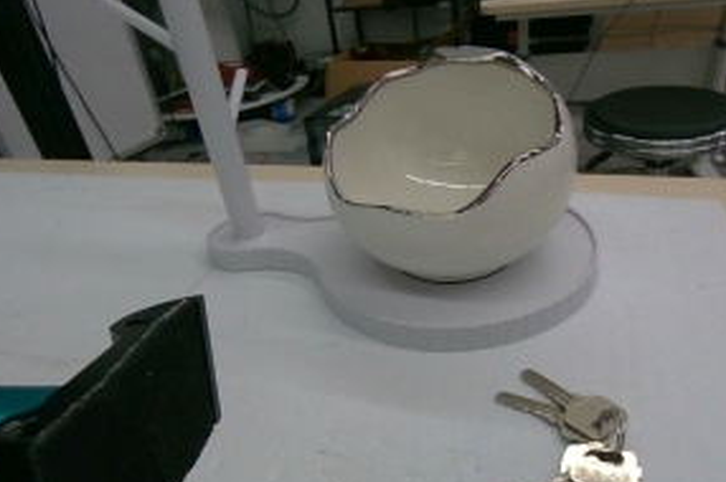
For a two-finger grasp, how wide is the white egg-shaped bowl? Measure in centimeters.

about 12.4 centimeters

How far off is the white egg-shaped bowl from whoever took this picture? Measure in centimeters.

about 34.3 centimeters

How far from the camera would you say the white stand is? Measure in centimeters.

about 28.7 centimeters

